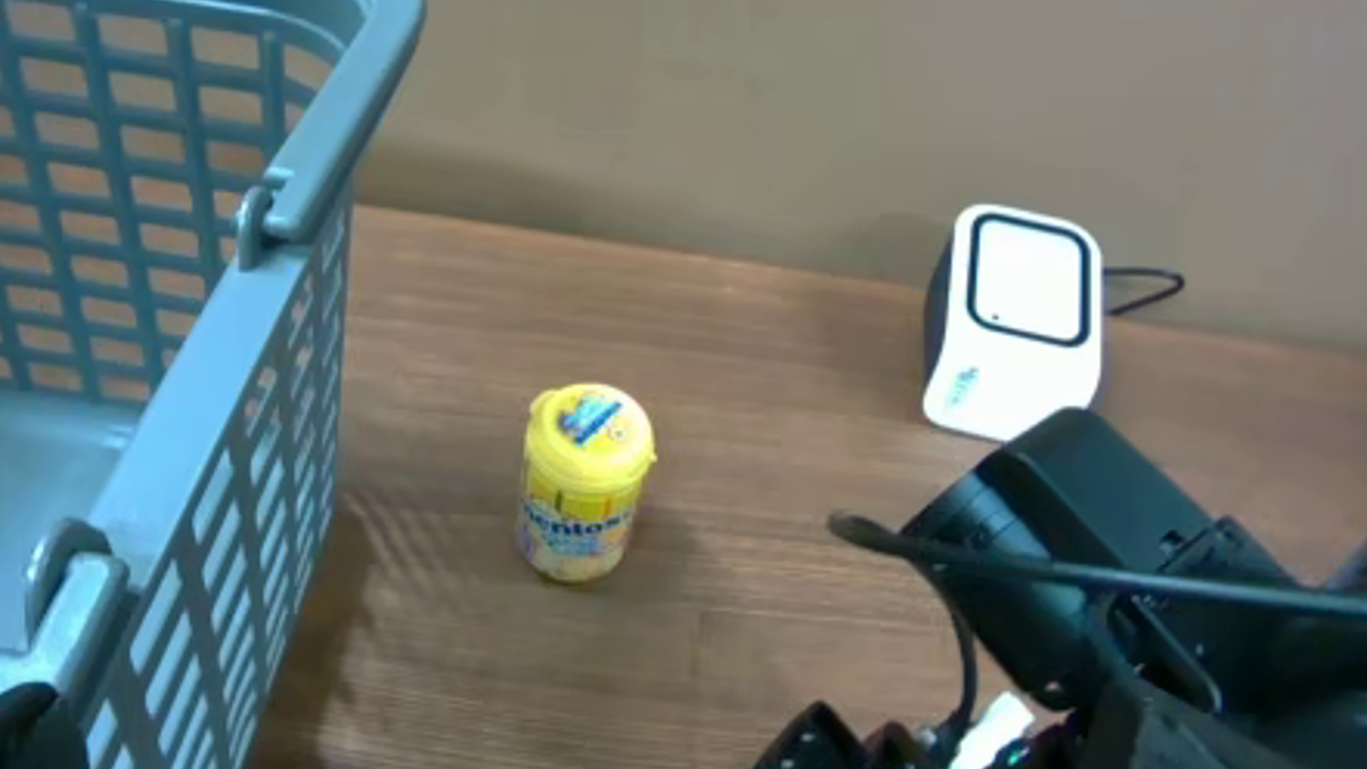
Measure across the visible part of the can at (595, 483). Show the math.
Actual span ≈ 5.2 cm
Edges: (522, 477), (639, 487)
Apparent span = √((639 - 522)² + (487 - 477)²) = 117 px
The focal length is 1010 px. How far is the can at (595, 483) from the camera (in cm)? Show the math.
Distance from the camera = focal length × actual span / apparent span = 1010 × 5.2 / 117 = 44.9 cm
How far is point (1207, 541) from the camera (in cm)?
26.5
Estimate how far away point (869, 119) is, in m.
0.626
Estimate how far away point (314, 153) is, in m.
0.244
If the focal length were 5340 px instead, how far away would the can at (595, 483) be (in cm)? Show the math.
Distance from the camera = focal length × actual span / apparent span = 5340 × 5.2 / 117 = 237.3 cm
